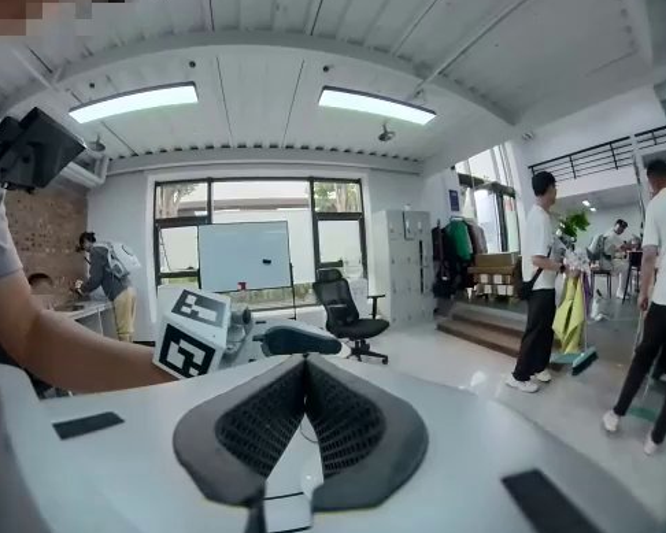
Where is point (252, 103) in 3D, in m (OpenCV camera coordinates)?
(-0.813, -1.740, 1.731)

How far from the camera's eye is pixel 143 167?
6.917 ft

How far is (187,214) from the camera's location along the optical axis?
271.1 cm

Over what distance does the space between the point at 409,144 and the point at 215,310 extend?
367.4 centimetres

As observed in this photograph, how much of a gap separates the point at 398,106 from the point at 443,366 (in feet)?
8.604

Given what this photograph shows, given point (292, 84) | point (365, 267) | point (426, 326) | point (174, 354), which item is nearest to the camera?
point (174, 354)

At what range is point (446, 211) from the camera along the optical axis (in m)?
4.040

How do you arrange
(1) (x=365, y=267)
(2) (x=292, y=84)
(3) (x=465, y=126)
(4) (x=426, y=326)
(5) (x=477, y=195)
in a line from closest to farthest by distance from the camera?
(2) (x=292, y=84) → (3) (x=465, y=126) → (4) (x=426, y=326) → (1) (x=365, y=267) → (5) (x=477, y=195)

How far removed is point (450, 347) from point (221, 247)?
3.183m

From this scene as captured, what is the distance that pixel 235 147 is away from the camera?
100.09 inches

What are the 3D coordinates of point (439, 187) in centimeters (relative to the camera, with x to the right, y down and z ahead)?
(223.6, -160.9, 396.7)

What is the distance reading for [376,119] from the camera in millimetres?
2299

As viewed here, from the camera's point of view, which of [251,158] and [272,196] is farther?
[272,196]

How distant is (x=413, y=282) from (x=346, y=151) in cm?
238.7

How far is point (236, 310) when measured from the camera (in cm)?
21.8

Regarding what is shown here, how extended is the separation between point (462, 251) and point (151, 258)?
16.815 ft

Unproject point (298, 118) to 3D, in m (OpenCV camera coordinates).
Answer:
(-0.383, -1.788, 2.135)

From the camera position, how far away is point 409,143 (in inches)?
115.17

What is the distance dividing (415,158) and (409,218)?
1341 millimetres

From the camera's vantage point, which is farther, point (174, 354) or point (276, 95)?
point (276, 95)

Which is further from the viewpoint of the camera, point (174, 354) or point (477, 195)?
point (477, 195)

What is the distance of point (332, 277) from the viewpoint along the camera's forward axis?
2.609 meters

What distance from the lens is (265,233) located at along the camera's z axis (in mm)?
2580
